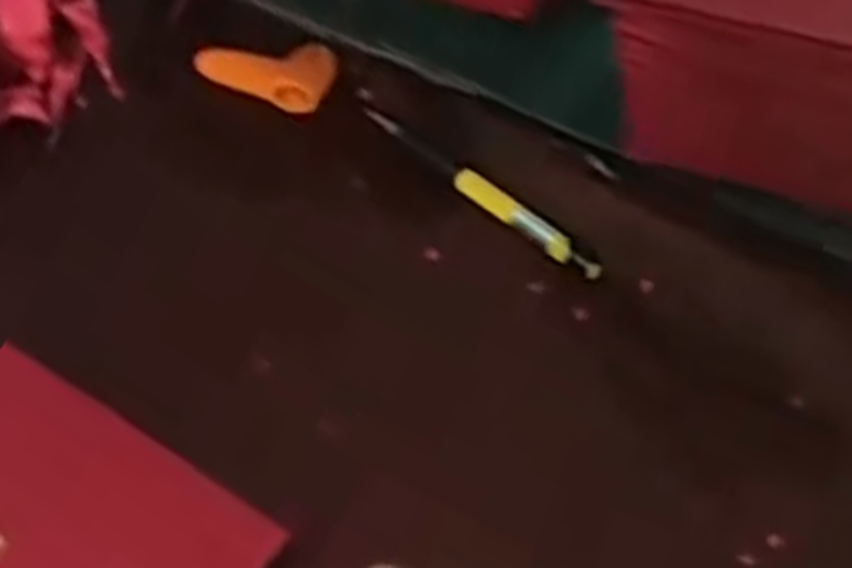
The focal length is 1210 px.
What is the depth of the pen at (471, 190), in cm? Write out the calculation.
Opposite edges: (362, 106), (601, 275)
Actual size across the line of sight ≈ 12.7 cm
Size in the image = √((601 − 362)² + (275 − 106)²) = 293 px
Distance = focal length × actual size ÷ size in the image = 1210 × 12.7 ÷ 293 = 52.4 cm
